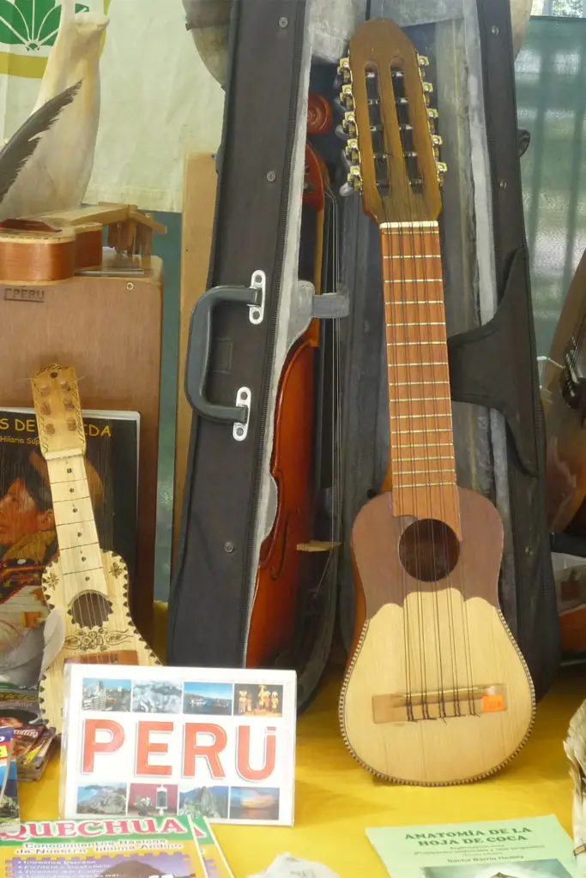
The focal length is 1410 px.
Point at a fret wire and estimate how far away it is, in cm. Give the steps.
Pixel: (423, 431)
Opposite edges: (392, 432), (450, 430)
Apparent size = sqrt((450 - 392)**2 + (432 - 430)**2) = 58 px
Physical size ~ 4.9 cm
Depth = focal length * physical size / apparent size = 1410 * 4.9 / 58 = 119.1 cm
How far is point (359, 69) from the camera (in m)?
1.208
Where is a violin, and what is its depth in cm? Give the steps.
Pixel: (294, 449)
Opposite edges: (272, 664), (325, 103)
Apparent size = sqrt((325 - 272)**2 + (664 - 103)**2) = 563 px
Physical size ~ 51.5 cm
Depth = focal length * physical size / apparent size = 1410 * 51.5 / 563 = 129.0 cm
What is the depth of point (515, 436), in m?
1.229
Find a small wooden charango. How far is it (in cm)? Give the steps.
Pixel: (418, 515)
Opposite edges: (387, 21), (439, 784)
Apparent size = sqrt((439 - 387)**2 + (784 - 21)**2) = 765 px
Physical size ~ 63.5 cm
Depth = focal length * physical size / apparent size = 1410 * 63.5 / 765 = 117.0 cm
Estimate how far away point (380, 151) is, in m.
1.215
